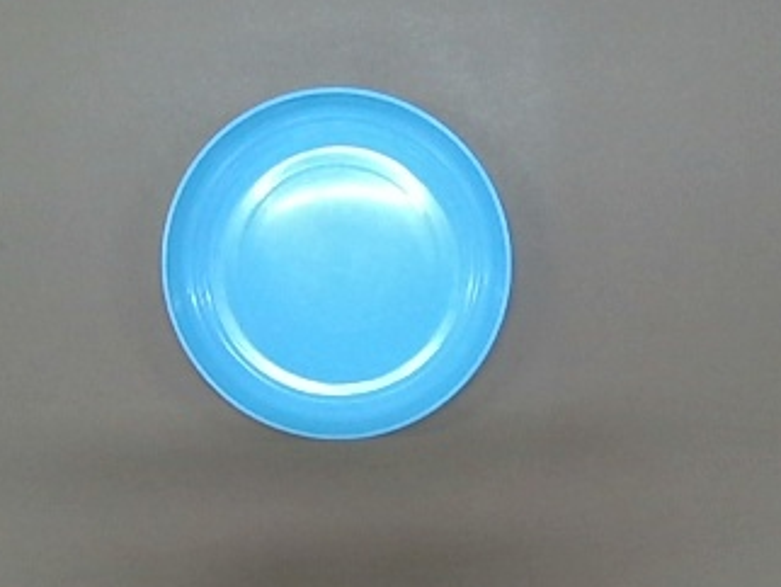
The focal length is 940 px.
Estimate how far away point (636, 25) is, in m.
0.535
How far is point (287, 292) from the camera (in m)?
0.550
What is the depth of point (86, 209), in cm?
54.7
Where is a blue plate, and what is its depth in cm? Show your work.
Pixel: (335, 258)
Edges: (337, 88), (337, 437)
Apparent size = 437 - 88 = 349 px
Actual size ≈ 19.7 cm
Distance = focal length × actual size / apparent size = 940 × 19.7 / 349 = 53.1 cm
